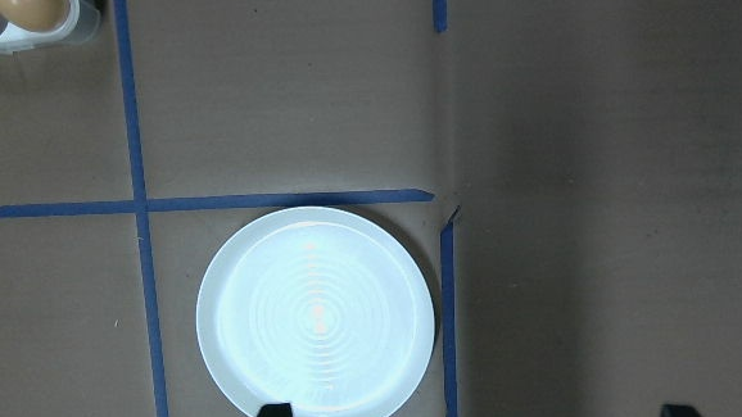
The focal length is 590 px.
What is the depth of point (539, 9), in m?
0.426
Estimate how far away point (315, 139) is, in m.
0.448
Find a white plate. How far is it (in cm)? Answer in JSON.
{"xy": [315, 309], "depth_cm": 46.3}
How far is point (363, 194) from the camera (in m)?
0.452
